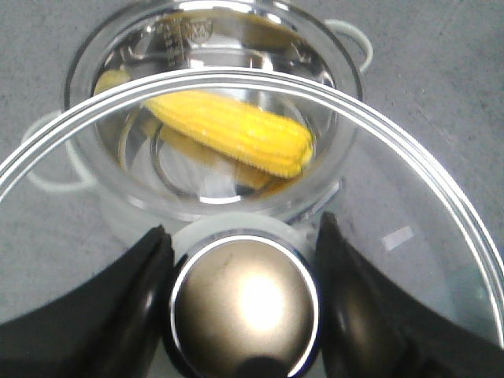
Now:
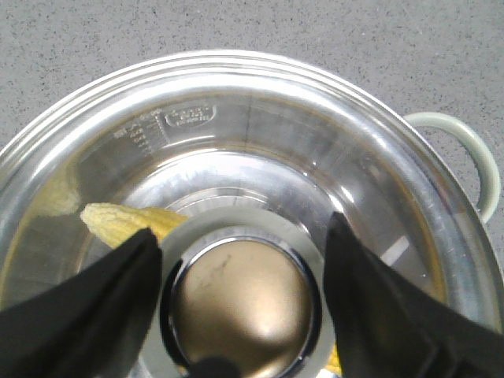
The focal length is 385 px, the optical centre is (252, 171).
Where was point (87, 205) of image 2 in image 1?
[137, 78]
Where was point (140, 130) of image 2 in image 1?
[170, 34]
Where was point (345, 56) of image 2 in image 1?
hidden
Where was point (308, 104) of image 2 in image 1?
[263, 19]
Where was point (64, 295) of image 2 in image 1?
on the gripper
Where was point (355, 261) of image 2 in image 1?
on the gripper
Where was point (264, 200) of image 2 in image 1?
[243, 99]
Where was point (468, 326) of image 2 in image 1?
on the gripper
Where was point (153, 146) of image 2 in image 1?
[176, 49]
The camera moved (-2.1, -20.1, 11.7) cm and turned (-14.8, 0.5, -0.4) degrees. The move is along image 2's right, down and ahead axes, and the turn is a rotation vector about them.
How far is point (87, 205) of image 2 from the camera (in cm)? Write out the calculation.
Same point in image 1: (137, 78)
Lens distortion: small
Corrected for the turn = (137, 78) rotated by (14.8, -0.5, 0.4) degrees = (122, -38)
Shift in y = -38 - 205 = -243 px
Pixels from centre = -38 - 171 = -209 px
Depth = (focal length * move down - pixels from centre * move ahead) / shift = (385 * (-20.1) - (-209) * 11.7) / (-243) = (-7738.5 - (-2445.3)) / (-243) = -5293.2 / (-243) = 21.8 cm
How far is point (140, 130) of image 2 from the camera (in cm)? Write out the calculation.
Same point in image 1: (170, 34)
Lens distortion: small
Corrected for the turn = (170, 34) rotated by (14.8, -0.5, 0.4) degrees = (156, -94)
Shift in y = -94 - 130 = -224 px
Pixels from centre = -94 - 171 = -265 px
Depth = (focal length * move down - pixels from centre * move ahead) / shift = (385 * (-20.1) - (-265) * 11.7) / (-224) = (-7738.5 - (-3100.5)) / (-224) = -4638 / (-224) = 20.7 cm
